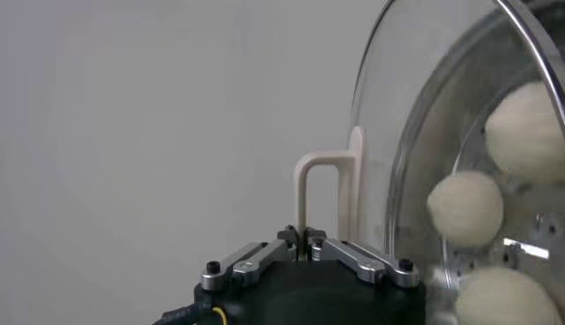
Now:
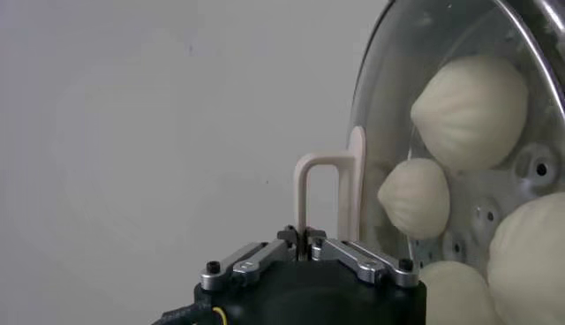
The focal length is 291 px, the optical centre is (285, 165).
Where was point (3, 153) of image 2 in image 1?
[50, 122]
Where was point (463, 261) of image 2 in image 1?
[515, 270]
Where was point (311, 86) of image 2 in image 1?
[354, 97]
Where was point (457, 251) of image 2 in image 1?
[506, 261]
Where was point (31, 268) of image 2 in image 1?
[57, 237]
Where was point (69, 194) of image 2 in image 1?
[106, 170]
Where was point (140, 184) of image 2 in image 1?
[177, 168]
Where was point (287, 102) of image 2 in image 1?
[330, 108]
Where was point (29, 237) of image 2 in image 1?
[61, 206]
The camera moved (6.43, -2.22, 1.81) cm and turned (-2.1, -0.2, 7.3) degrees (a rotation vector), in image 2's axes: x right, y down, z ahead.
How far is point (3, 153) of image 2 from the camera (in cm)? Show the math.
In image 1: (50, 122)
Lens distortion: small
Without the rotation = (50, 122) rotated by (2.1, 0.2, -7.3) degrees = (46, 141)
Disparity in x = 46 - 3 = 43 px
Pixels from centre = 46 - 285 = -239 px
Depth = (focal length * move right - pixels from centre * move ahead) / disparity = (291 * 6.43 - (-239) * 1.81) / 43 = (1871.13 - (-432.59)) / 43 = 2303.72 / 43 = 53.6 cm
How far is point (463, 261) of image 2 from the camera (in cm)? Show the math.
In image 1: (515, 270)
Lens distortion: small
Without the rotation = (515, 270) rotated by (2.1, 0.2, -7.3) degrees = (525, 229)
Disparity in x = 525 - 463 = 62 px
Pixels from centre = 525 - 285 = 240 px
Depth = (focal length * move right - pixels from centre * move ahead) / disparity = (291 * 6.43 - 240 * 1.81) / 62 = (1871.13 - 434.4) / 62 = 1436.73 / 62 = 23.2 cm
